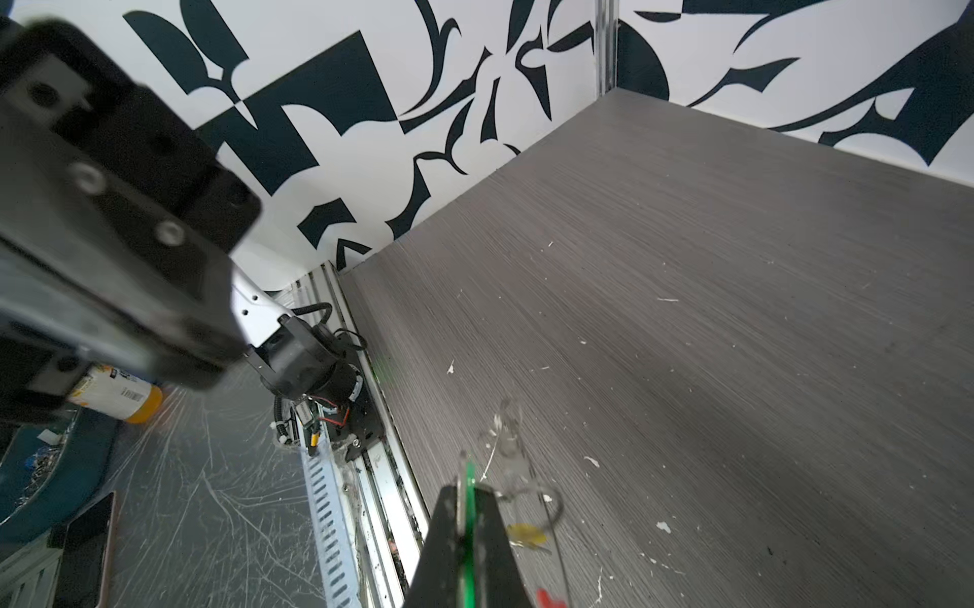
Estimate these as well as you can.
**Question:** whats the distance gripper tips -> the yellow-tagged key at pixel (526,535)
Measure in metres.
**Answer:** About 0.295 m.

**Question:** whats the distance gripper tips -> the green-tagged key at pixel (467,489)
Measure in metres.
**Answer:** About 0.007 m.

